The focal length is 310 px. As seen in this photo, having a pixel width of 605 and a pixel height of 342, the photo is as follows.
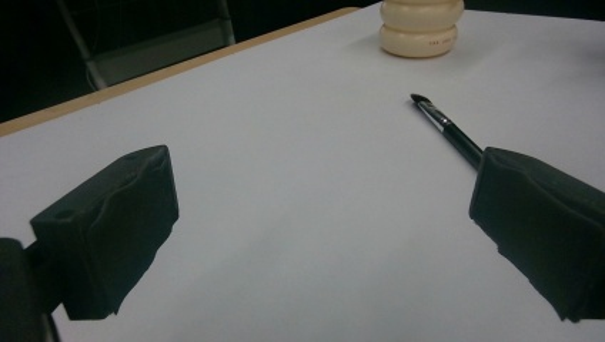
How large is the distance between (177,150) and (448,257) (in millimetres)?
236

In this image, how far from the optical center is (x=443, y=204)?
209 millimetres

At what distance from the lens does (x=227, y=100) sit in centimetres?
35.8

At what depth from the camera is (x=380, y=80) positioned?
14.61 inches

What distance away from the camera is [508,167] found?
73 millimetres

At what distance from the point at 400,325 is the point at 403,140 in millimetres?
163

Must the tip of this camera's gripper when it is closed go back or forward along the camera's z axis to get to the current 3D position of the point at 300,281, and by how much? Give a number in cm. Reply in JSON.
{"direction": "forward", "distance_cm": 6.5}

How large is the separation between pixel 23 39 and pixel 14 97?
25.8 centimetres

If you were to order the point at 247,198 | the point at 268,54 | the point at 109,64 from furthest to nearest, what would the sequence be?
the point at 109,64
the point at 268,54
the point at 247,198

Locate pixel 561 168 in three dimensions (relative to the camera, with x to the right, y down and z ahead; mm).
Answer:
(192, -2, 227)

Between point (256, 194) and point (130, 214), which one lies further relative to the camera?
point (256, 194)

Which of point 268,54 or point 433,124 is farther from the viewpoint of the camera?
point 268,54

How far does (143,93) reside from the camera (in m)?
0.395

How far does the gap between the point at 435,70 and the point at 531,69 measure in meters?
0.109

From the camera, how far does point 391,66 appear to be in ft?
1.319

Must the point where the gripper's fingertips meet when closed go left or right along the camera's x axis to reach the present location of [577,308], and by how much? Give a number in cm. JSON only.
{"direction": "right", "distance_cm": 5.0}

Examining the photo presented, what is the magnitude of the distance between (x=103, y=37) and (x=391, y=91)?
1612mm

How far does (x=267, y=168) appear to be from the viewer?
0.253 m

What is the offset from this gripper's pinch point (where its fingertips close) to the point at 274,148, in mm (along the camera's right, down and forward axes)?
(-29, -15, 166)

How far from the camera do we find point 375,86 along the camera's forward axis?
358 mm

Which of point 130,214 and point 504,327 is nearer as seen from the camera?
point 130,214

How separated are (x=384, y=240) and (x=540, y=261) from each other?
0.404 feet

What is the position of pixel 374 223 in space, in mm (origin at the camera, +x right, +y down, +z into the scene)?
(47, 33, 201)

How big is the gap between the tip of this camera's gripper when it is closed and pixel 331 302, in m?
0.091

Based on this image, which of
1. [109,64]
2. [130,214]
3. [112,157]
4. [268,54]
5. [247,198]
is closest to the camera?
[130,214]

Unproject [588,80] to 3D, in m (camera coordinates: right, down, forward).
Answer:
(0.308, -0.098, 0.331)

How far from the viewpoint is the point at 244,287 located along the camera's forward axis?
17.2 cm
